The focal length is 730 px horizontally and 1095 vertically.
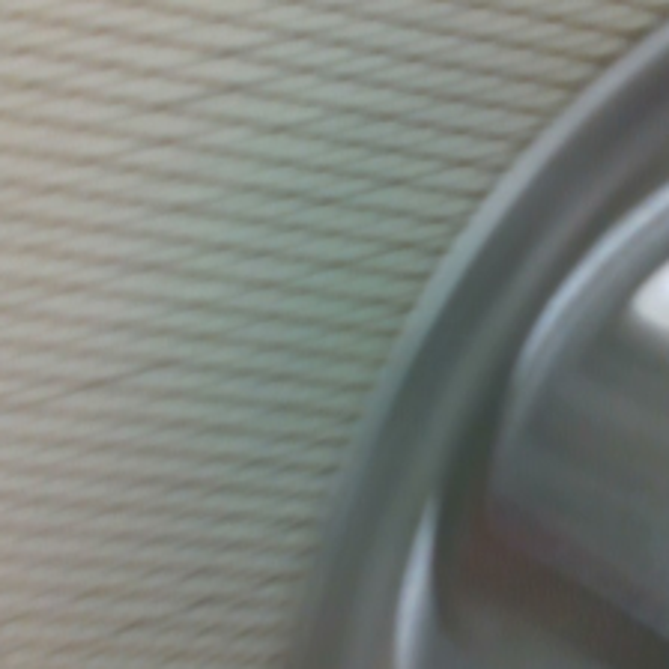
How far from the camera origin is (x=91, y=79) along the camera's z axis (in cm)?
8.9

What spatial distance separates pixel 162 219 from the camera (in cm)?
9.2

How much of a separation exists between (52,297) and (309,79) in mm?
36

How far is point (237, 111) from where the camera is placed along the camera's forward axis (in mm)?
92

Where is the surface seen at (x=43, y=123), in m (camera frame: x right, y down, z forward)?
(-0.036, -0.017, 0.089)

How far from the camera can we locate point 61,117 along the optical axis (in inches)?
3.51

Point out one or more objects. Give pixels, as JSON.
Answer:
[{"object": "woven placemat", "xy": [180, 300]}]

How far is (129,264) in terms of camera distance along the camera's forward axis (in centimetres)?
9.2

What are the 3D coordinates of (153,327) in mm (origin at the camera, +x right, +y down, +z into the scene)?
(-24, -1, 93)

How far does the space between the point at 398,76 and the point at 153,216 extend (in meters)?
0.033

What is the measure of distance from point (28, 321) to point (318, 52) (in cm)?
4.2

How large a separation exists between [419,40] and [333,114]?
0.042ft

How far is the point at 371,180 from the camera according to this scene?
95 millimetres

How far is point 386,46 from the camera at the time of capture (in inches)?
3.68

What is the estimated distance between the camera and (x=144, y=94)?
9.0cm
